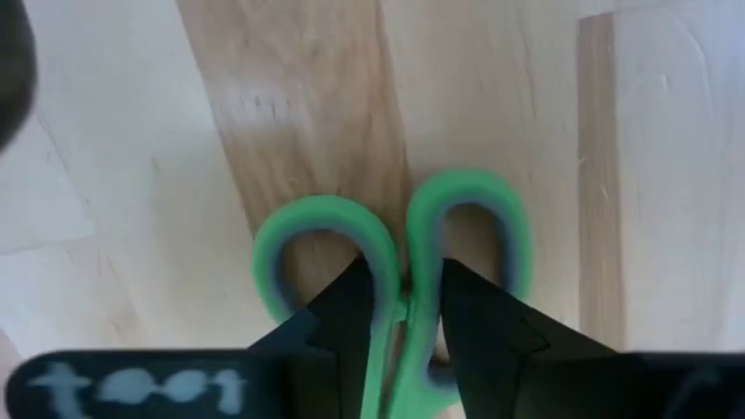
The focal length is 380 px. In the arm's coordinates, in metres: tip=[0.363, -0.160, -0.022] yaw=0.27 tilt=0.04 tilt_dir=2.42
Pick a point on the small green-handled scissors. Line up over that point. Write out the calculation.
Small green-handled scissors: at (423, 262)
Spot straight below the gripper: (410, 278)
Offset right in the image ≈ 0.001 m
Offset up in the image ≈ 0.015 m
Image right, in the arm's axes = (cos(yaw), sin(yaw)) = (cos(0.27), sin(0.27)) = (0.964, 0.267)
Image up, in the arm's axes = (-sin(yaw), cos(yaw)) = (-0.267, 0.964)
Move = offset right * image right + offset up * image up = 0.001 * (0.964, 0.267) + 0.015 * (-0.267, 0.964) = (-0.003, 0.015) m
New position = tip + move = (0.363, -0.160) + (-0.003, 0.015) = (0.360, -0.145) m
Distance to move = sqrt((-0.003)^2 + 0.015^2) = 0.015 m
Lined up to begin with (within 0.02 m)? 0.015 < 0.02, so yes
